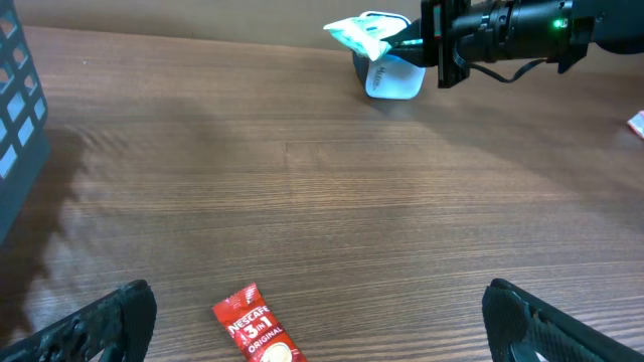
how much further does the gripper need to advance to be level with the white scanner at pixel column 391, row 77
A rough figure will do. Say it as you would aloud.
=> Forty-two centimetres.
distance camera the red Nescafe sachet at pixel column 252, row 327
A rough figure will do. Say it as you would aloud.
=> Twenty-one centimetres.
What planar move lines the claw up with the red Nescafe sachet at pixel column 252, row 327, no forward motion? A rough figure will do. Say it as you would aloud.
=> Five centimetres to the left / eleven centimetres down.
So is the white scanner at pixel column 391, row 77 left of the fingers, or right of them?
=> Right.
